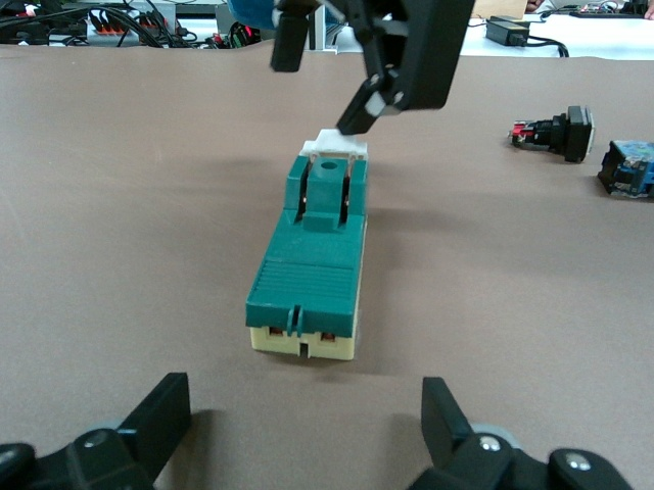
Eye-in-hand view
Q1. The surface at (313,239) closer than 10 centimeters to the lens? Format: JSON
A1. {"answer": false}

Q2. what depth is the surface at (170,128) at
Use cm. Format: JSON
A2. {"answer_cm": 38.8}

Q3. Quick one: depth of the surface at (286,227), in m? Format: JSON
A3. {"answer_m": 0.197}

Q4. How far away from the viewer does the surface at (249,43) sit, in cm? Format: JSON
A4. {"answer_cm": 75.1}

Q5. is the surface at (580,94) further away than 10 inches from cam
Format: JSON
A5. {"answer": true}

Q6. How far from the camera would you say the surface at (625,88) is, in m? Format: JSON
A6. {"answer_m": 0.510}

